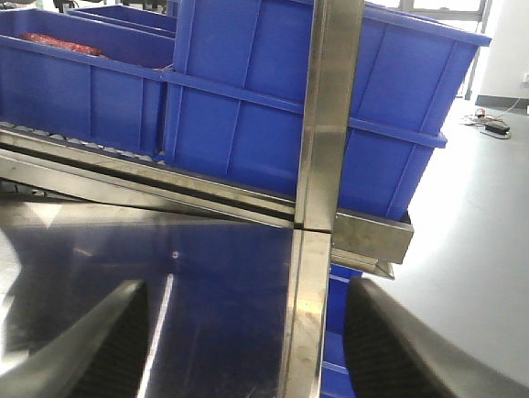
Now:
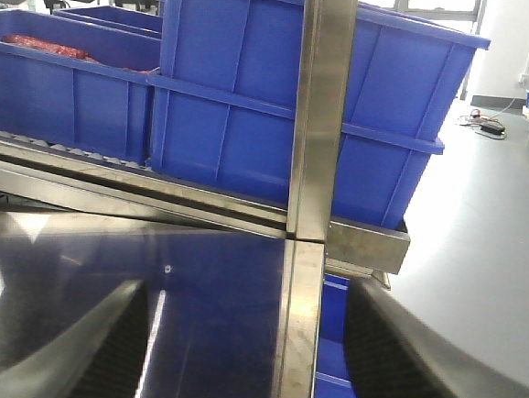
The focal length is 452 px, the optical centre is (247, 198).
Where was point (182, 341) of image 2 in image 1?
[197, 320]
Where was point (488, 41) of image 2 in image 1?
[489, 39]
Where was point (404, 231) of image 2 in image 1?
[408, 222]
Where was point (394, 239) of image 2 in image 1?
[398, 230]
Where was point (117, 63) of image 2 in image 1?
[129, 61]
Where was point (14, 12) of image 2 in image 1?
[29, 11]
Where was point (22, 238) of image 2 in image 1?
[39, 228]
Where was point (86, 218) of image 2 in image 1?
[101, 209]
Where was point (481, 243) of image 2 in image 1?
[485, 241]
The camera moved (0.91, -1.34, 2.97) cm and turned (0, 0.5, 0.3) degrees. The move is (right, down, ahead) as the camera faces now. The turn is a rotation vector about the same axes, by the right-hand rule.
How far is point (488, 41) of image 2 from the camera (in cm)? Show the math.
In image 1: (489, 39)
Lens distortion: small
With the camera's turn undone = (489, 39) rotated by (0, -0.5, -0.3) degrees = (483, 38)
Parallax in x = 483 − 488 = -5 px, too small to triangulate
Estimated depth ≈ 62.0 cm
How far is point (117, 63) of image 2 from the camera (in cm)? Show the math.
In image 1: (129, 61)
Lens distortion: small
With the camera's turn undone = (129, 61) rotated by (0, -0.5, -0.3) degrees = (124, 61)
Parallax in x = 124 − 117 = 7 px, too small to triangulate
Estimated depth ≈ 111.0 cm
